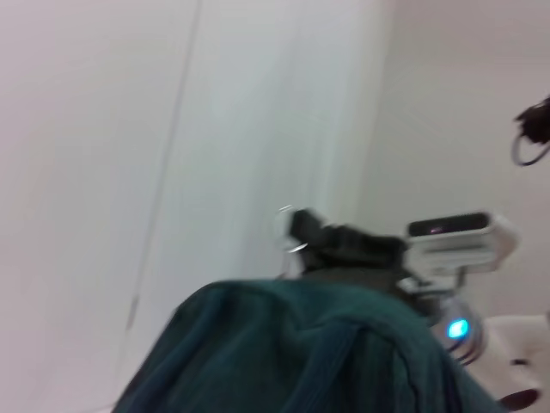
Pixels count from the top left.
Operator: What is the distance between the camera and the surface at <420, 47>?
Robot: Estimated at 1.452 m.
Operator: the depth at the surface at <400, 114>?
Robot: Depth: 1.468 m.
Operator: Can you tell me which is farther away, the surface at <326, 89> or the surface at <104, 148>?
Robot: Looks like the surface at <326, 89>.
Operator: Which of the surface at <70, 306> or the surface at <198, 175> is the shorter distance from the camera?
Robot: The surface at <70, 306> is closest.
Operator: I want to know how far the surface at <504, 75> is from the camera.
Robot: Looks like 1.426 m.
